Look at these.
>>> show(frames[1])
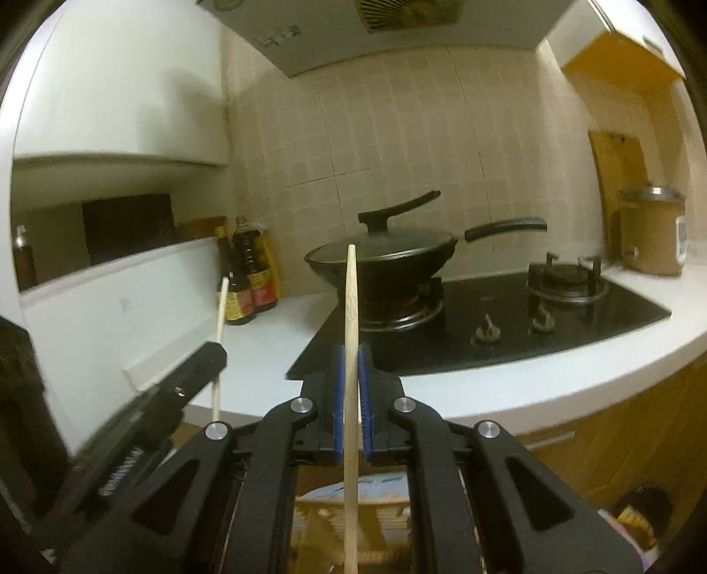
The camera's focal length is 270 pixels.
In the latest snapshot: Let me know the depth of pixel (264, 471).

0.051 metres

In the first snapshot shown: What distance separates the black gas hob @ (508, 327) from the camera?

0.398 metres

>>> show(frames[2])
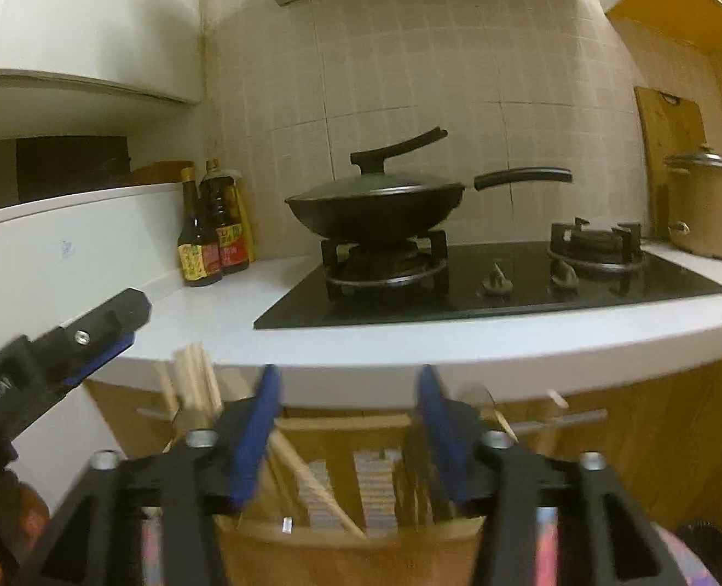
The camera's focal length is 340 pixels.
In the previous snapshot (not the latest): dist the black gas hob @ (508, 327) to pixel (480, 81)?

0.756 metres

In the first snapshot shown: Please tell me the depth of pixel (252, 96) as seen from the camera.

0.747 metres

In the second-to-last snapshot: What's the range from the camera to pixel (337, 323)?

0.573 metres

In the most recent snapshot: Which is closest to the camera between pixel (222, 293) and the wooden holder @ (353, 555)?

The wooden holder @ (353, 555)

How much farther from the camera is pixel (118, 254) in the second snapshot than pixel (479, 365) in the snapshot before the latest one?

0.208 metres

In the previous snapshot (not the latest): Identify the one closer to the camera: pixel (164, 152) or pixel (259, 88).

Pixel (164, 152)

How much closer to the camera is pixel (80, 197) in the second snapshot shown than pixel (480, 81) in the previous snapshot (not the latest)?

0.167 metres

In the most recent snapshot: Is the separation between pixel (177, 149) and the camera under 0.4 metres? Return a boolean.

False

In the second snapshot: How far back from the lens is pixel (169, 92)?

0.652 metres

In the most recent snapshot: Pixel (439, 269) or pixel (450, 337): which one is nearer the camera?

Pixel (450, 337)

